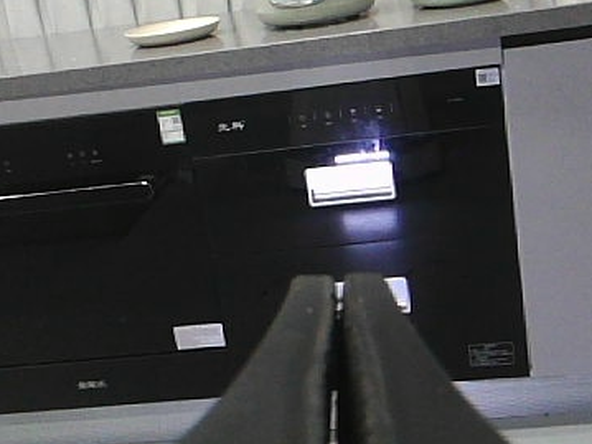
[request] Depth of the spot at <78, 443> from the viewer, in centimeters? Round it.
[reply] About 185 centimeters.
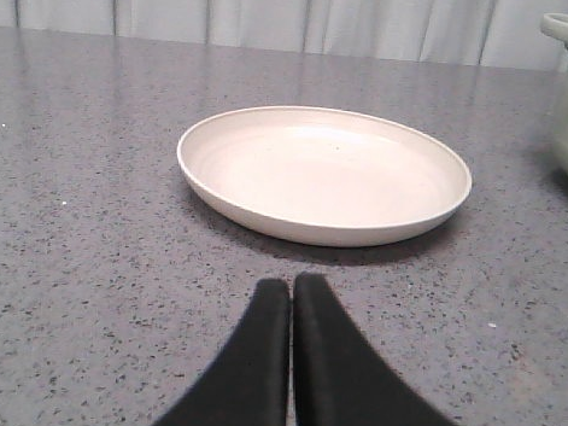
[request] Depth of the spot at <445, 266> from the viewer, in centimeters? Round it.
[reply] About 35 centimeters.
